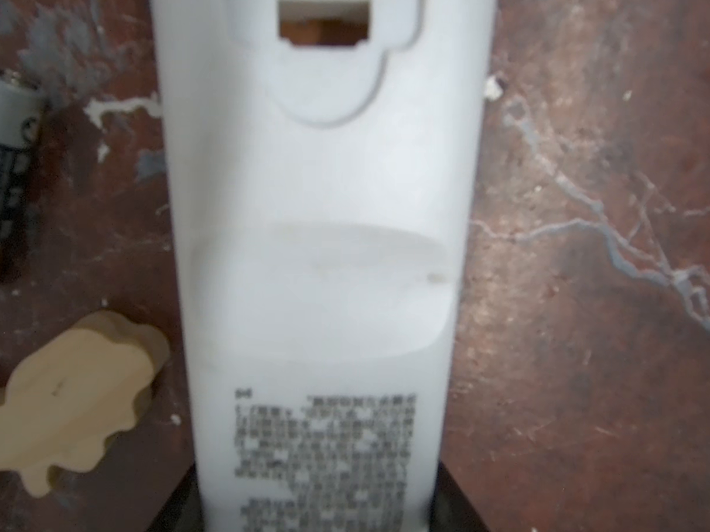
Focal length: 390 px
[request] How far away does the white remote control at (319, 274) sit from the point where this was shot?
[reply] about 6.2 centimetres
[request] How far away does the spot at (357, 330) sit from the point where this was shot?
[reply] about 6.6 centimetres
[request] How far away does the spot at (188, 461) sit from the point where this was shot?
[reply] about 9.4 centimetres
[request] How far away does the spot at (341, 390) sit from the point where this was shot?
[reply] about 6.9 centimetres
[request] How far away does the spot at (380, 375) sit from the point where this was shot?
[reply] about 6.9 centimetres
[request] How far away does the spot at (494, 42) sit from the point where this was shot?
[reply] about 7.1 centimetres
